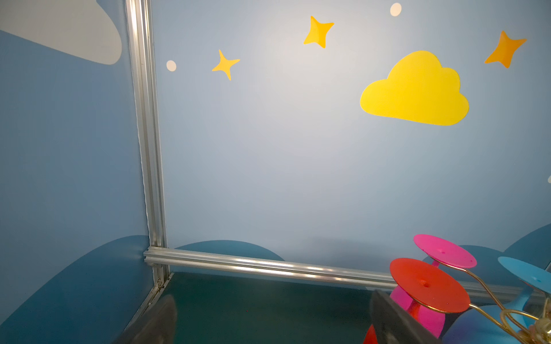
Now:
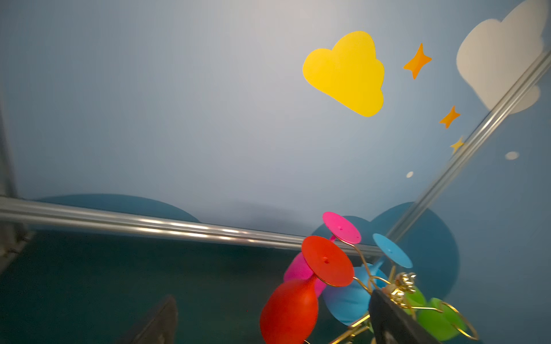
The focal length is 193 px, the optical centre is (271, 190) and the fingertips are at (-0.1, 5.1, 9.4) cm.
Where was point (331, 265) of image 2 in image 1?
[433, 289]
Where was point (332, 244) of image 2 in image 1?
[430, 266]
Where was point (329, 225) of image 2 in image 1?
[425, 248]
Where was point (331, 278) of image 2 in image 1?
[439, 303]
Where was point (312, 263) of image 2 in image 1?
[409, 288]
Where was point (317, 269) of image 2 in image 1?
[417, 294]
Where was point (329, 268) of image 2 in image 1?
[432, 292]
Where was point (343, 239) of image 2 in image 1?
[450, 263]
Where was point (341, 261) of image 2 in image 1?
[447, 284]
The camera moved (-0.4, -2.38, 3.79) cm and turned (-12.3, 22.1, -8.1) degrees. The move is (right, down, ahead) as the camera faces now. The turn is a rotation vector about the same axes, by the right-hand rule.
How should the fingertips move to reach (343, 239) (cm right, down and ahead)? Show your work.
Same point in image 1: (450, 263)
Lens distortion: small, but non-square pixels can throw off triangulation
Depth by eye ≈ 31.5 cm
Right of the camera ≈ 11.8 cm
Down from the camera ≈ 7.3 cm
From the fingertips = (right, down, depth) − fingertips = (11.8, 7.3, 31.5) − (-0.1, 5.1, 9.4) = (11.9, 2.2, 22.1) cm
Between the fingers? no
